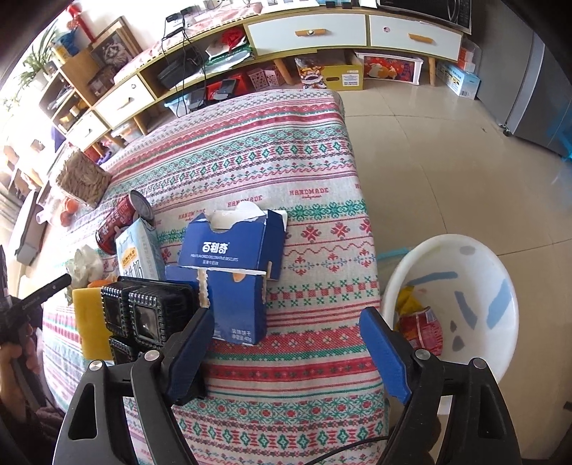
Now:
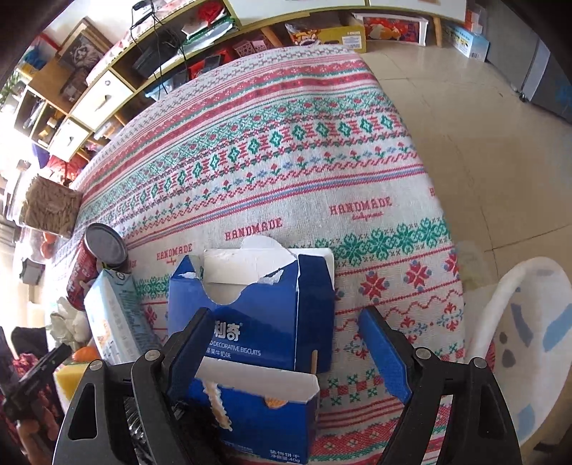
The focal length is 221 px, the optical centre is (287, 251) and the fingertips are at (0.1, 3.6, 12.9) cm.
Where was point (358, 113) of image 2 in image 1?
[319, 140]
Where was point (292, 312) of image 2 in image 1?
[260, 236]
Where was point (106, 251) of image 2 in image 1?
[141, 209]
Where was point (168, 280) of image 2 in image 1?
[184, 231]
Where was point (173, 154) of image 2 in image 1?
[198, 156]
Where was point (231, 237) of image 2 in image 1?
[231, 205]
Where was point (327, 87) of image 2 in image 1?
[304, 122]
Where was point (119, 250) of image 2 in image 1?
[149, 212]
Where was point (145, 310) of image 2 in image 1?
[162, 251]
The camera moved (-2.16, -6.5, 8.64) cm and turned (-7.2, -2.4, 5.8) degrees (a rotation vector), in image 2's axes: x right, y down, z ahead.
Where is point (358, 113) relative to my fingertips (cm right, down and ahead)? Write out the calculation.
Match in image 1: (319, 140)
Lens distortion: too large to triangulate
Estimated depth ≈ 14.6 cm
Right of the camera ≈ 5.7 cm
Down from the camera ≈ -11.1 cm
From the fingertips = (right, down, depth) - fingertips = (5.7, -11.1, 14.6) - (0.1, 3.6, 12.9) = (5.6, -14.7, 1.7) cm
Between the fingers? no
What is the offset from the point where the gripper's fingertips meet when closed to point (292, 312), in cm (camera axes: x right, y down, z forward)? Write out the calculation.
Match in image 1: (260, 236)
Lens distortion: small
Without the rotation = (260, 236) rotated by (7.2, 2.4, -5.8) degrees = (266, 210)
Shift in y = 210 - 312 = -102 px
Pixels from centre = 210 - 251 = -41 px
Depth = (focal length · move down - pixels from centre · move ahead) / shift = (221 · (-6.5) - (-41) · 8.64) / (-102) = (-1436.5 - (-354.24)) / (-102) = -1082.26 / (-102) = 10.6 cm
Right of the camera = (x - centre x) · depth / focal length = (292 - 287) · 10.6 / 221 = 0.2 cm
Down from the camera = (y - centre y) · depth / focal length = (312 - 251) · 10.6 / 221 = 2.9 cm
From the fingertips = (right, down, depth) - fingertips = (0.2, 2.9, 10.6) - (0.1, 3.6, 12.9) = (0.1, -0.7, -2.3) cm
Between the fingers? maybe
